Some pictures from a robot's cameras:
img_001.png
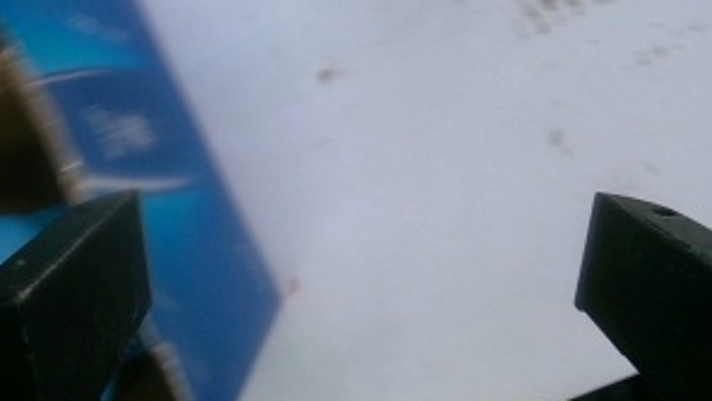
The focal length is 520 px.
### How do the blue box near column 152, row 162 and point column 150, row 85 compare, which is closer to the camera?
the blue box near column 152, row 162

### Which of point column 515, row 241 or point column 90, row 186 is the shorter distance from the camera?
point column 90, row 186

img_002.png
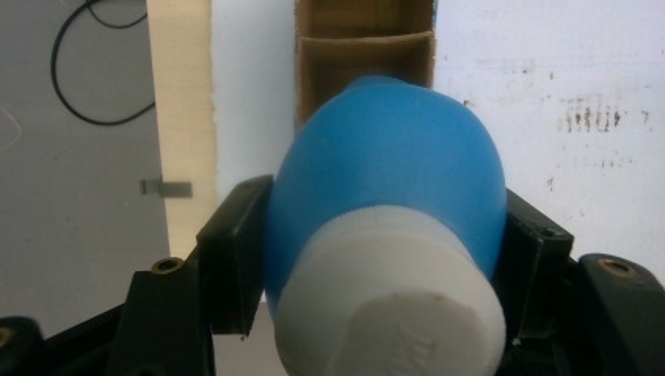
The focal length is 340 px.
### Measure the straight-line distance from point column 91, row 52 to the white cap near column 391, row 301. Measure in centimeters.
about 128.3 centimetres

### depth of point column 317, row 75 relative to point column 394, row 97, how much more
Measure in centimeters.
about 26.3 centimetres

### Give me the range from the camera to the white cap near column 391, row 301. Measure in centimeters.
about 5.0 centimetres

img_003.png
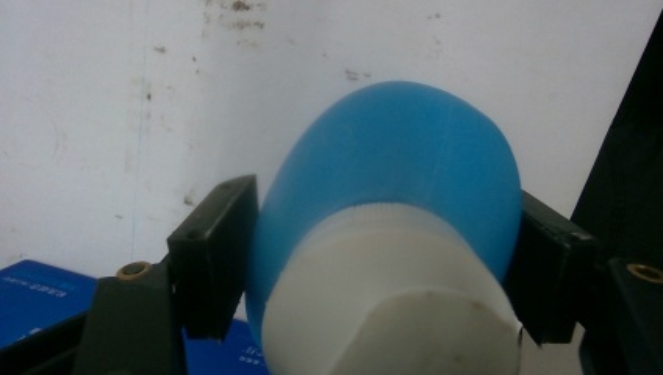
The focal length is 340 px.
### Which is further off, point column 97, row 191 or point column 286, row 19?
point column 97, row 191

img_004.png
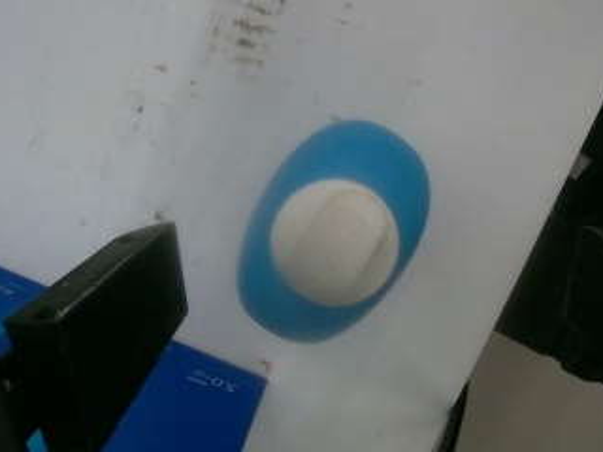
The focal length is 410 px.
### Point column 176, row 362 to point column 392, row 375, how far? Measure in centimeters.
about 15.7 centimetres

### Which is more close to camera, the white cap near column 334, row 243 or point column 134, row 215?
the white cap near column 334, row 243

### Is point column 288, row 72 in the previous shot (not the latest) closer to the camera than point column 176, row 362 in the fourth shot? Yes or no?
yes

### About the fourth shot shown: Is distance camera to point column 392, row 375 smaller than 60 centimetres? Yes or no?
yes

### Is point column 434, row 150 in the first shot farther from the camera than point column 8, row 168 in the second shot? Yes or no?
no

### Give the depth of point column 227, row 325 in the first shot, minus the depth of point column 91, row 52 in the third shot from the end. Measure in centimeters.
-77.9 centimetres

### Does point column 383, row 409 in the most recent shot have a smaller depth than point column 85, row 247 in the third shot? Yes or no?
no

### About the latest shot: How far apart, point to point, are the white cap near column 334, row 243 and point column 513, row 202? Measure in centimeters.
about 22.9 centimetres

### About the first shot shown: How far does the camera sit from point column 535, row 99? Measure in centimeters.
about 31.9 centimetres

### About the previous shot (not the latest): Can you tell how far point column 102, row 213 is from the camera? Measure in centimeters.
about 25.2 centimetres

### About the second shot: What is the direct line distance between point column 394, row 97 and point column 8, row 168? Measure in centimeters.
about 145.2 centimetres

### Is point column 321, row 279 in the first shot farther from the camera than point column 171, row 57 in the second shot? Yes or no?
no

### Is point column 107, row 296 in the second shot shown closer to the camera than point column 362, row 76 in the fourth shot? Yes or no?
no

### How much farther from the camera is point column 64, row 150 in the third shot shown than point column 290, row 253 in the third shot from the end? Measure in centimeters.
16.2 centimetres

